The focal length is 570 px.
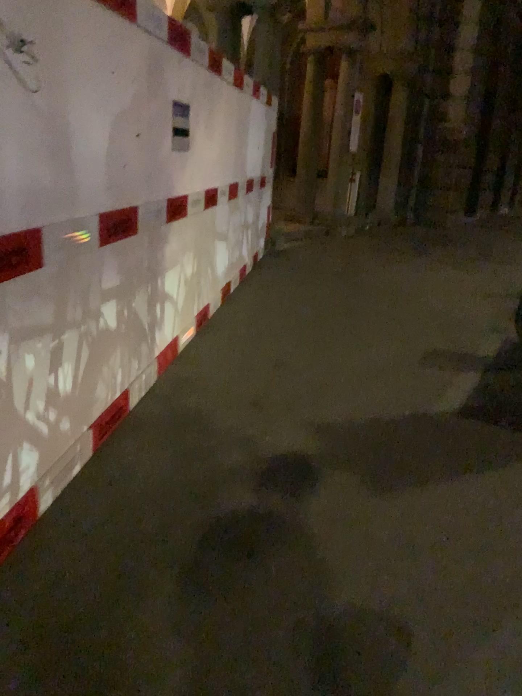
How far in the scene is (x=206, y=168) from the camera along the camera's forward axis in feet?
14.7

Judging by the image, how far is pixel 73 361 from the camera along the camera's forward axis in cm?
249

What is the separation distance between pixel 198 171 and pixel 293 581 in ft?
10.2

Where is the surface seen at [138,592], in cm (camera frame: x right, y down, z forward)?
(-41, 85, 194)

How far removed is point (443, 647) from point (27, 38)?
2.00 m

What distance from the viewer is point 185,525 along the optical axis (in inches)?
90.6

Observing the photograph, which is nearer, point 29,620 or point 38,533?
point 29,620

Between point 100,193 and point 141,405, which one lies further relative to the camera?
point 141,405

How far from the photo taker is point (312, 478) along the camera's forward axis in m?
2.69

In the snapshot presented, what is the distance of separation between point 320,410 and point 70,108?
8.10ft

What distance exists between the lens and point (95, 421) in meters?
2.86

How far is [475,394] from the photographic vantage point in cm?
383

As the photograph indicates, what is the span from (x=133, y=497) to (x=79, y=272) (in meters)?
0.98

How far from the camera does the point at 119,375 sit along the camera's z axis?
3156 mm

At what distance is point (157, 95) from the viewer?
10.3 feet

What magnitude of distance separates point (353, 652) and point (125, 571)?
82cm

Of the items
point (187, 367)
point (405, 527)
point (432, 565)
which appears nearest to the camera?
point (432, 565)

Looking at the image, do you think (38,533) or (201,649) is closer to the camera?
(201,649)

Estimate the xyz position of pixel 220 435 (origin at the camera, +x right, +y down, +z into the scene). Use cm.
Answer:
(-21, 50, 303)

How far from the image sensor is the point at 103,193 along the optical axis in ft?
8.27

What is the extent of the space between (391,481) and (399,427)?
625mm

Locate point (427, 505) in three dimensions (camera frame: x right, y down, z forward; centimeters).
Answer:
(74, 73, 255)

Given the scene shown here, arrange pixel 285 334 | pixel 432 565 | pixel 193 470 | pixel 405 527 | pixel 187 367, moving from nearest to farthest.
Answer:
pixel 432 565, pixel 405 527, pixel 193 470, pixel 187 367, pixel 285 334
